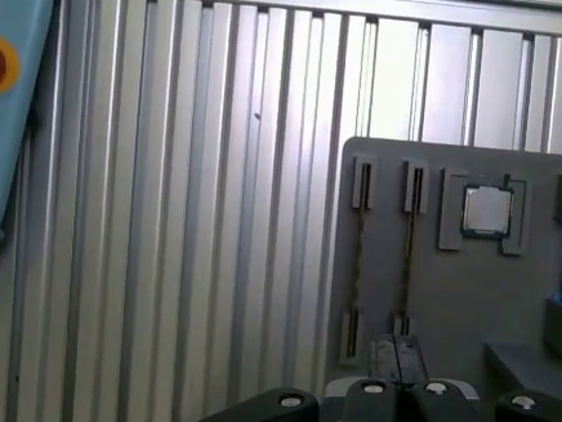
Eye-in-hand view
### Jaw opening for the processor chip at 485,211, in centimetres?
~3.4 cm.

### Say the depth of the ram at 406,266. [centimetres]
~36.8 cm.

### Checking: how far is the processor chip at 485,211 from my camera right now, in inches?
~14.2 in.

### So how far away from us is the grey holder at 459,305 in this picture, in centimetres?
~37.4 cm.

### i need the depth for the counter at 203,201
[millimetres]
~369 mm.

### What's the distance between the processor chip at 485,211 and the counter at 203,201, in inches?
~8.0 in.

